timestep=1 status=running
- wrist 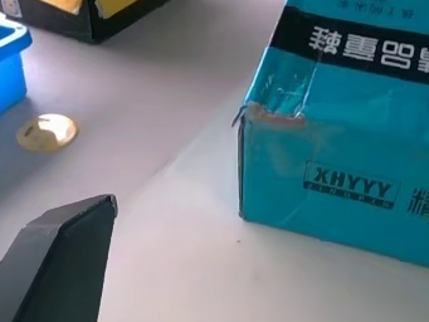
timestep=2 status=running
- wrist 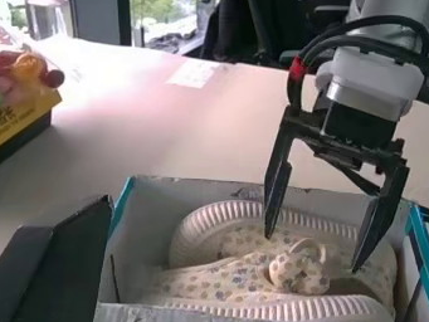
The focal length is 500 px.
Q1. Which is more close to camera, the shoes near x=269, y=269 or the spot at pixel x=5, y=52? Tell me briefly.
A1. Pretty sure it's the shoes near x=269, y=269.

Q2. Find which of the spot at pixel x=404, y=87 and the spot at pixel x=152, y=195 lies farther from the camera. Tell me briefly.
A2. The spot at pixel x=152, y=195 sits farther back.

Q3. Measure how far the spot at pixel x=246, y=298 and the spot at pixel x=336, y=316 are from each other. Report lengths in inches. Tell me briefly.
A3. It's about 2.1 inches.

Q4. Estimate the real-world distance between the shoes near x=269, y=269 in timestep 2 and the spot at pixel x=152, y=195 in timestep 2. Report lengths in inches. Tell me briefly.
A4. The distance is about 3.7 inches.

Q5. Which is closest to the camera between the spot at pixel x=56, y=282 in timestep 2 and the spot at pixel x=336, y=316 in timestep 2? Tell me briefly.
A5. The spot at pixel x=56, y=282 in timestep 2, I think.

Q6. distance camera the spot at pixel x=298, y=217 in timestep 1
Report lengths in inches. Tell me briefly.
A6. Around 11.5 inches.

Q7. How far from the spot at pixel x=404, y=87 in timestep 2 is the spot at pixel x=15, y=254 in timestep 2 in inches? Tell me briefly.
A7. Close to 9.7 inches.

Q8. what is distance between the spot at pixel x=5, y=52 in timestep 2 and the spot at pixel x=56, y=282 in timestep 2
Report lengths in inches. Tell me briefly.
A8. Roughly 18.4 inches in a straight line.

